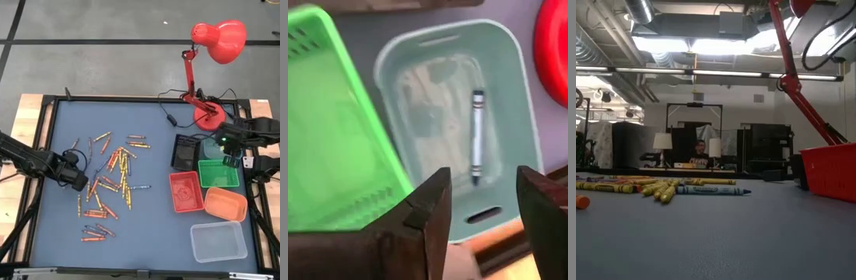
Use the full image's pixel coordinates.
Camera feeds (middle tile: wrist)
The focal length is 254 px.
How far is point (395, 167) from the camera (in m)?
0.18
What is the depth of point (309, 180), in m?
0.21
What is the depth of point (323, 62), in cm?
19.9
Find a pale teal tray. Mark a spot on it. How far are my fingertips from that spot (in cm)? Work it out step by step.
Where the fingertips would meet: pixel (483, 181), depth ≈ 10.9 cm
Pale teal tray: pixel (513, 117), depth ≈ 21.4 cm
Forward = object depth − fingertip depth = 21.4 − 10.9 = 10.5 cm
Right of the fingertips ≈ 3.6 cm
Down from the fingertips ≈ -3.7 cm
Straight-line distance = √(forward² + right² + down²) = √(10.5² + 3.6² + (-3.7)²) = 11.7 cm
